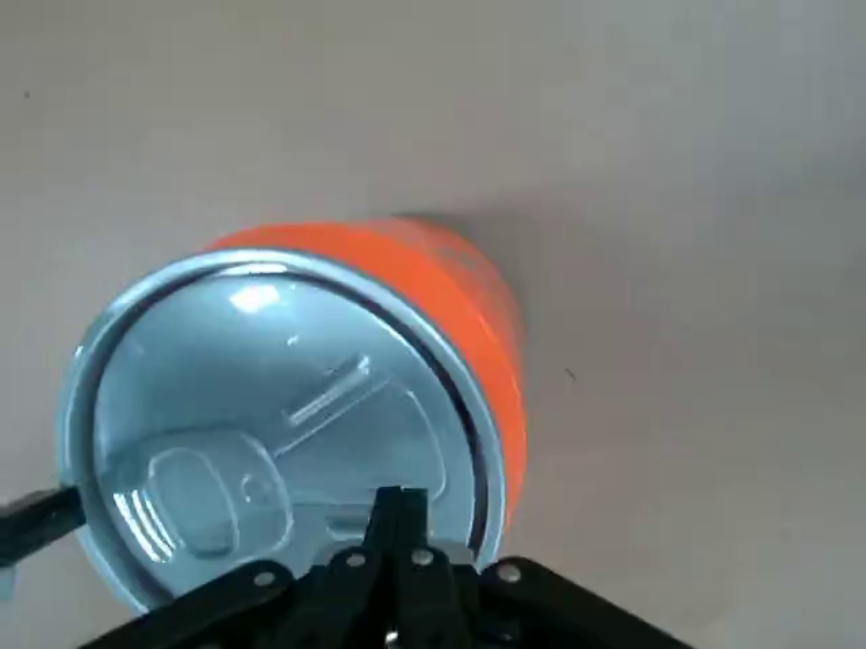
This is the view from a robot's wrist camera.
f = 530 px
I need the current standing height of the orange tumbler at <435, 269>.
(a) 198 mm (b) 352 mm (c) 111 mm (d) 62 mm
a
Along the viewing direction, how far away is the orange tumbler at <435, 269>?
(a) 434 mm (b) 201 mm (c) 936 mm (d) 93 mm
b
